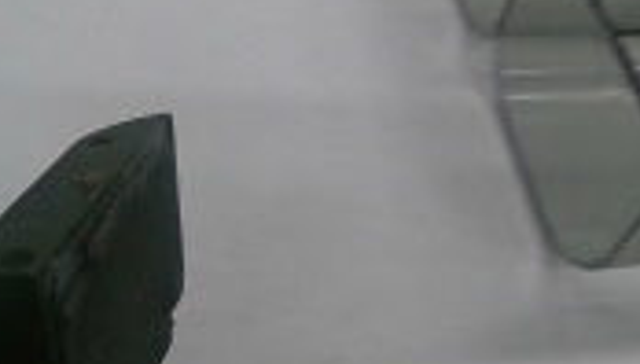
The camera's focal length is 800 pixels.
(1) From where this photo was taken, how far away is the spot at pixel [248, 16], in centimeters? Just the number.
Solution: 18.7
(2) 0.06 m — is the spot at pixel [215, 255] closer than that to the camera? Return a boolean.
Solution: False
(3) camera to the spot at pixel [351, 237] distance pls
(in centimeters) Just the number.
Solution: 15.5
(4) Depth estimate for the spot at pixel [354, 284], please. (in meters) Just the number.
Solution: 0.149
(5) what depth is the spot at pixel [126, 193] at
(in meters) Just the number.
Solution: 0.078
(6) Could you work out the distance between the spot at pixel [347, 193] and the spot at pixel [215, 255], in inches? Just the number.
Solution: 1.2
